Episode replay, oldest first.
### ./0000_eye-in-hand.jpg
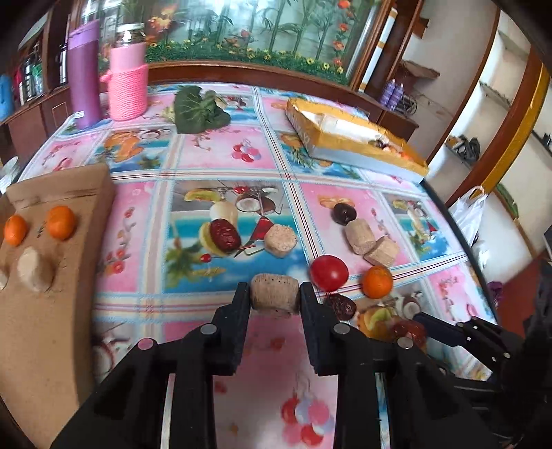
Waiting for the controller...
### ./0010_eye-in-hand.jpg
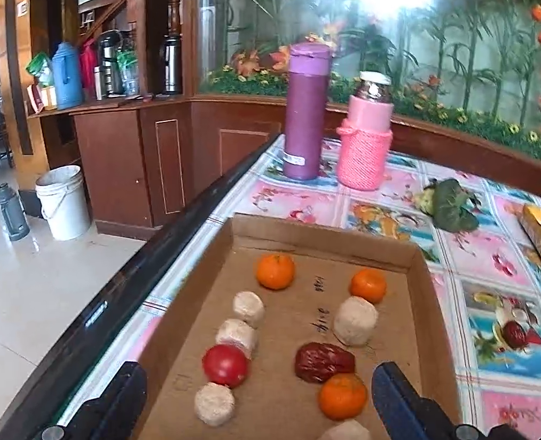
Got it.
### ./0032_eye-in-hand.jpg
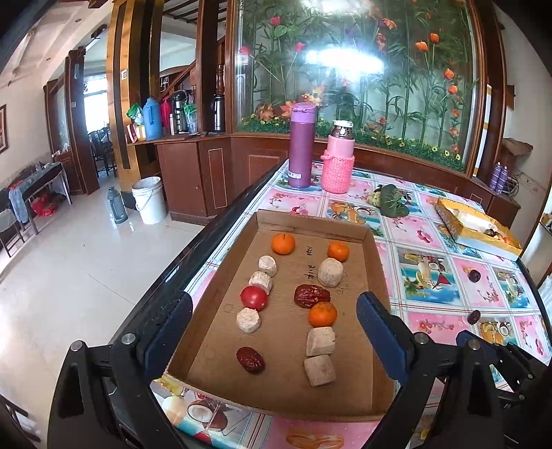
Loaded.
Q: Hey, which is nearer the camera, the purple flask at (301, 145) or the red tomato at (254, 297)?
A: the red tomato
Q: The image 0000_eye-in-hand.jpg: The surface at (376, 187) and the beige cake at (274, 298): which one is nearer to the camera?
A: the beige cake at (274, 298)
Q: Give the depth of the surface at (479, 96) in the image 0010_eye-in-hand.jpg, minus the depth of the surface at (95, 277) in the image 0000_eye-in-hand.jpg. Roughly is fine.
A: 41 inches
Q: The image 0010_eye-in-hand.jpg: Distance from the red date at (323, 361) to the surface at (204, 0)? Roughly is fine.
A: 61 inches
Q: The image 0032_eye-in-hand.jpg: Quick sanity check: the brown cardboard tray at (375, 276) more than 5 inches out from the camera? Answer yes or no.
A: yes
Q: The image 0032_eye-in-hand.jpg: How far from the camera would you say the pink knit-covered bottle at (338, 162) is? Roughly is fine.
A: 19 inches
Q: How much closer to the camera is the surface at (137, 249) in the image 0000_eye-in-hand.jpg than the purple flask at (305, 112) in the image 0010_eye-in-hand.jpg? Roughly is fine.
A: 13 inches
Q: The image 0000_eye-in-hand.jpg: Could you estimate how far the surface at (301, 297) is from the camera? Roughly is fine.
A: 4 inches
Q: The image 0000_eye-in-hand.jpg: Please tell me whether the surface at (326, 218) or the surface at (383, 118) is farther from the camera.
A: the surface at (383, 118)
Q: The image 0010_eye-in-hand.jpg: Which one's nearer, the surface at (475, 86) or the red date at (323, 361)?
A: the red date at (323, 361)
